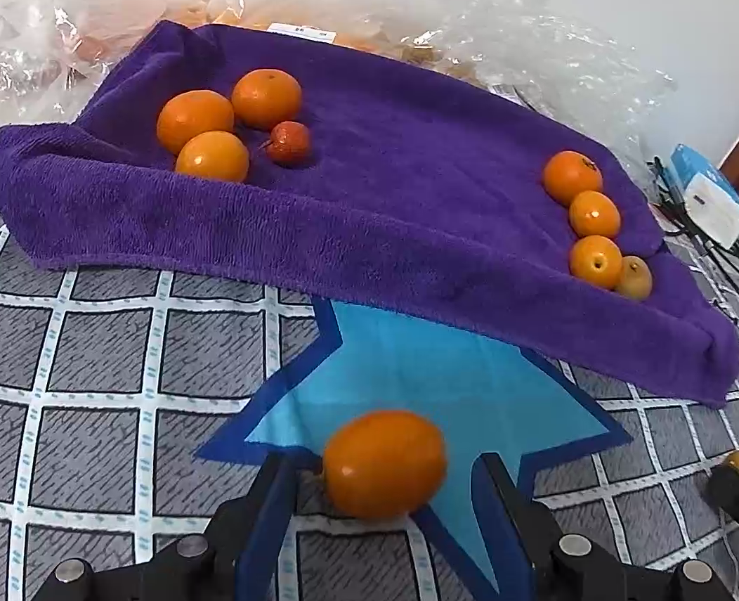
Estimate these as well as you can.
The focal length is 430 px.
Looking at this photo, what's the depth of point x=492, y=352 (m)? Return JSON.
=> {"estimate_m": 0.172}
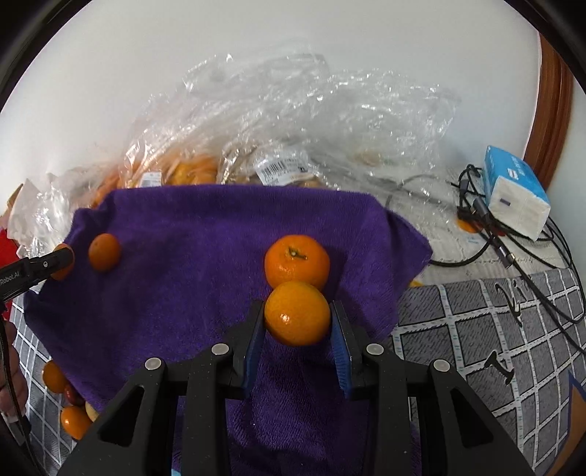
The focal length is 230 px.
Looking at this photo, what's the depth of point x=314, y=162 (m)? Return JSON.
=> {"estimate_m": 0.203}
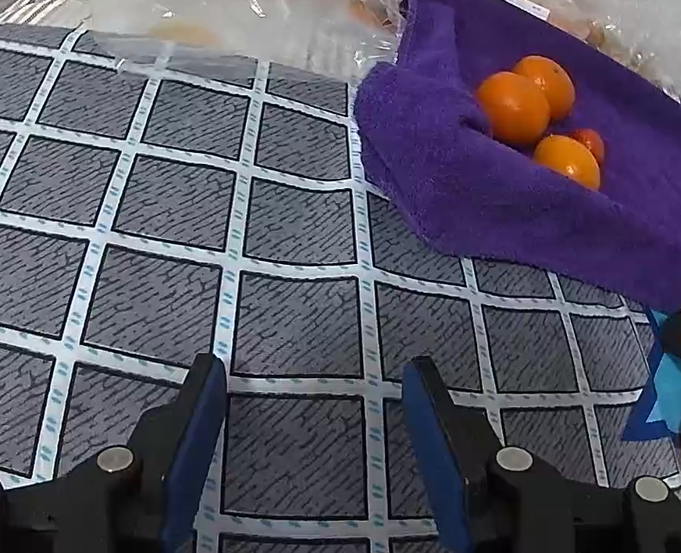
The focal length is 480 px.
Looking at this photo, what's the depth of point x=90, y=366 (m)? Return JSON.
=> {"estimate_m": 0.112}
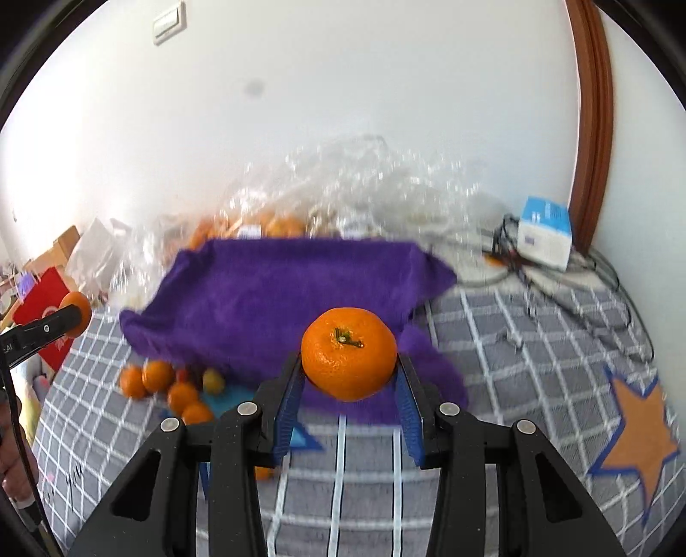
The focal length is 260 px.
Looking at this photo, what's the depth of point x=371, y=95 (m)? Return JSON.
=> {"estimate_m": 0.344}
